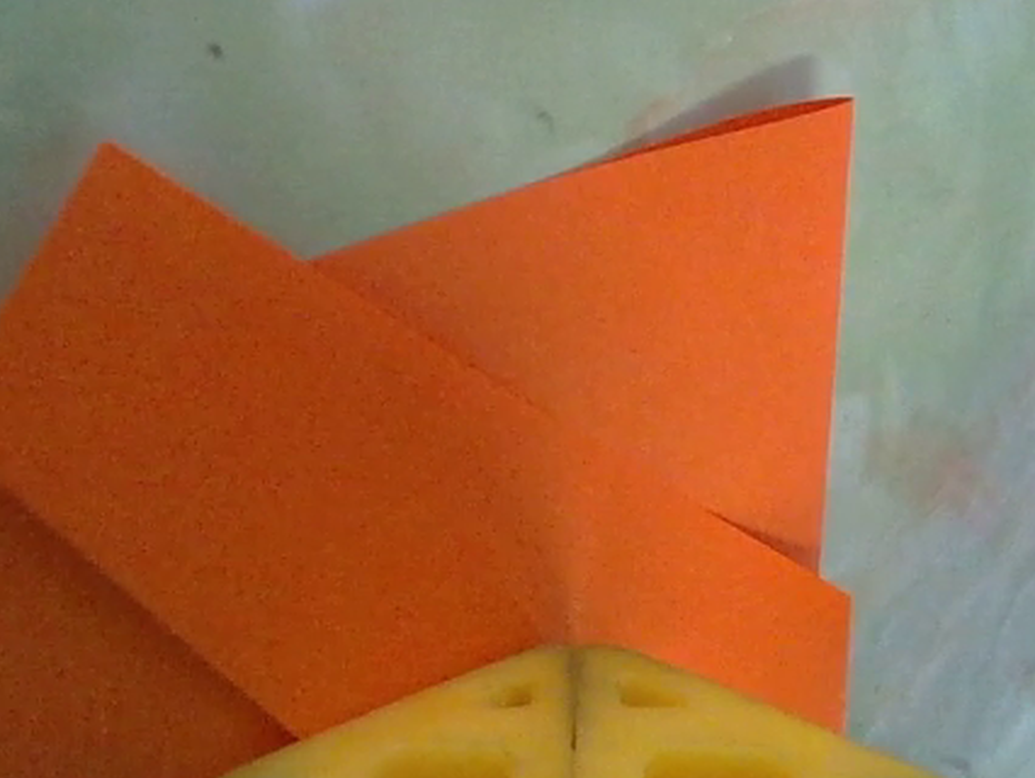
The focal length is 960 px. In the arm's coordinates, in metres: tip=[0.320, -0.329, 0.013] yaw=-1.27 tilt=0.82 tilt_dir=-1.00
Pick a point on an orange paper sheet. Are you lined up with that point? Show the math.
Orange paper sheet: at (324, 497)
Where the gripper would land if it went straight down: (574, 635)
Gap right in the image ≈ -0.027 m
Gap up in the image ≈ 0.026 m
Image right, in the arm's axes = (cos(yaw), sin(yaw)) = (cos(-1.27), sin(-1.27)) = (0.296, -0.955)
Image up, in the arm's axes = (-sin(yaw), cos(yaw)) = (0.955, 0.296)
Move = gap right · image right + gap up · image up = -0.027 · (0.296, -0.955) + 0.026 · (0.955, 0.296) = (0.017, 0.033) m
Target = tip + move = (0.320, -0.329) + (0.017, 0.033) = (0.337, -0.296) m
Distance to move = √(0.017² + 0.033²) = 0.037 m
Lined up (within 0.02 m)? 0.037 ≥ 0.02, so no
